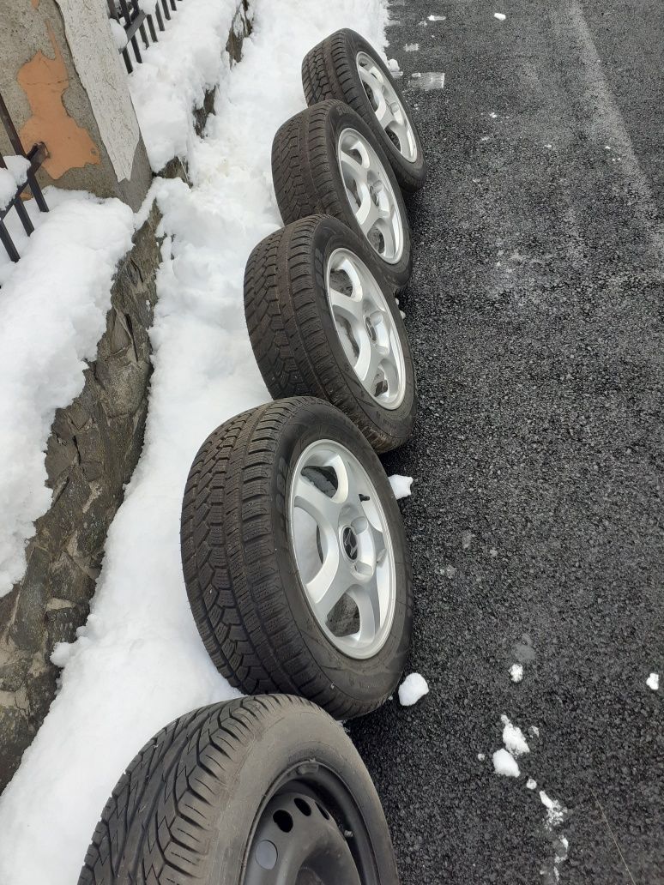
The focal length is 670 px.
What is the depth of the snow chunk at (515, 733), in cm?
221.5
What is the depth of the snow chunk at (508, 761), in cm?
217.4
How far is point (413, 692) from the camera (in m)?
2.344
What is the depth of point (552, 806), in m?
2.086
